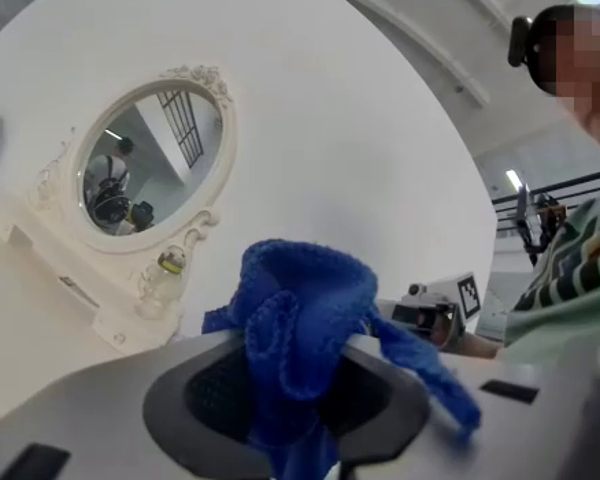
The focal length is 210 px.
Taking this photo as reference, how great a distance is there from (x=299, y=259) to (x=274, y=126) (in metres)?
0.709

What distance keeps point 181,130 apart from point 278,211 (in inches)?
17.31

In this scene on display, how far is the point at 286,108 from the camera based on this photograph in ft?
2.255

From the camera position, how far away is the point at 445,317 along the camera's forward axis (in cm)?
29.4

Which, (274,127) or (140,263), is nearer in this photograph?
(140,263)

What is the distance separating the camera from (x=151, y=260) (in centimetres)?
48.0

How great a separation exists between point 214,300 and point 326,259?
1.863 feet

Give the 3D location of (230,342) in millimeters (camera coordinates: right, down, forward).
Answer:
(-30, 47, 85)

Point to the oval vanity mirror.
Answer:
[148, 156]

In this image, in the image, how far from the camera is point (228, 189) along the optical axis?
0.602 m

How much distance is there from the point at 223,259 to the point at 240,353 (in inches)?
21.23

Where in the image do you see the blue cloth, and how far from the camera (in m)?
[303,326], 0.088 m

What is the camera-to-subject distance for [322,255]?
9.4 cm

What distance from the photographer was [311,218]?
67.7 centimetres

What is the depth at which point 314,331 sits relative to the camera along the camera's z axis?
3.35 inches

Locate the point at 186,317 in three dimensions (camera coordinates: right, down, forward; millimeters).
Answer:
(-325, 234, 539)

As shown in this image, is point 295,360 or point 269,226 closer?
point 295,360

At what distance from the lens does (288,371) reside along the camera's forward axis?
85 mm
